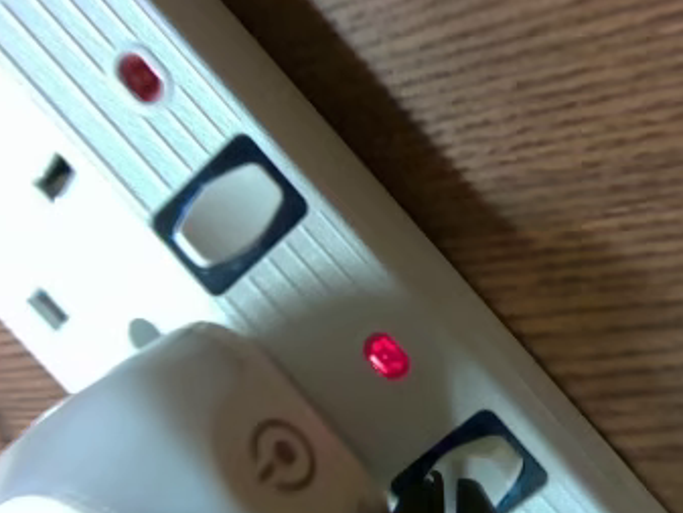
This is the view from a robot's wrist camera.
Query: Let me know whether the surface at (x=598, y=390) is farther from the camera than 8.1 cm. Answer yes or no.
Result: Yes.
Query: From the camera, how far is the switch at (x=489, y=455)?
Result: 9.9 cm.
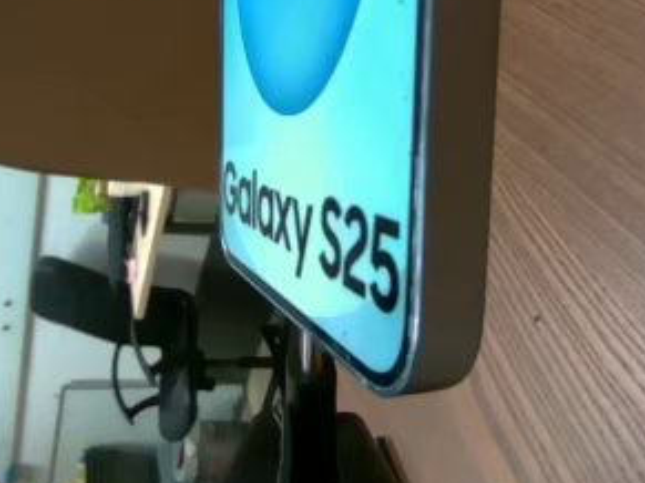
Query: Let me know whether the surface at (x=83, y=211) is farther from the camera than 400 cm. Answer yes or no.
Result: No.
Query: From the camera, how far is the surface at (x=131, y=399)?
Result: 275.2 cm.
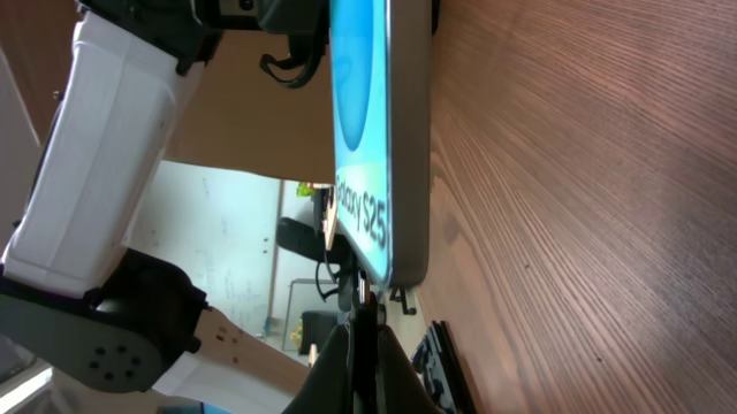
Query: Let me know whether the surface at (x=180, y=156) is farther from the camera than 30 cm. Answer yes or no.
Result: Yes.
Query: From the camera, how far is the surface at (x=77, y=150)?
Result: 21.8 cm.
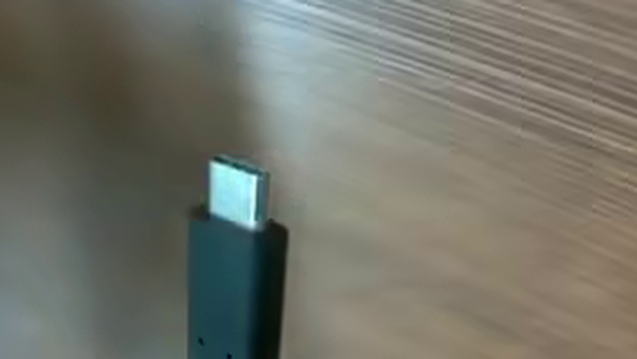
Query: Let me know whether the surface at (x=315, y=18) is farther from the camera than 40 cm. Answer yes or no.
Result: No.
Query: From the camera, how far is the surface at (x=108, y=105)?
Result: 21.1 cm.
